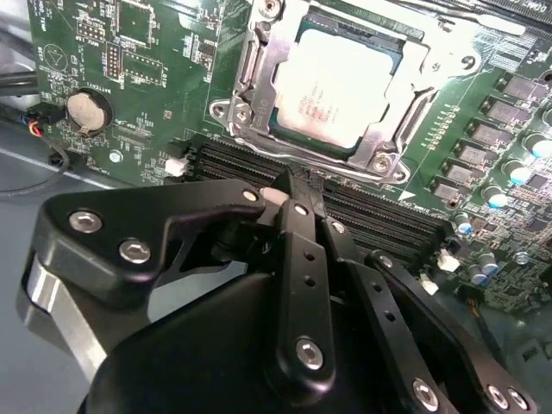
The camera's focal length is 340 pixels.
Find the distance between the cpu cover near (256,77) and the camera. I need it in cm.
=> 14.8 cm
Which is nearer in depth, pixel (78,110) or pixel (422,346)?
=> Pixel (422,346)
Estimate how far from the lens pixel (170,147) is. I need it in cm.
=> 16.3 cm
Check whether the distance from the camera to pixel (200,205) exceeds 20 cm. (yes/no)
=> No
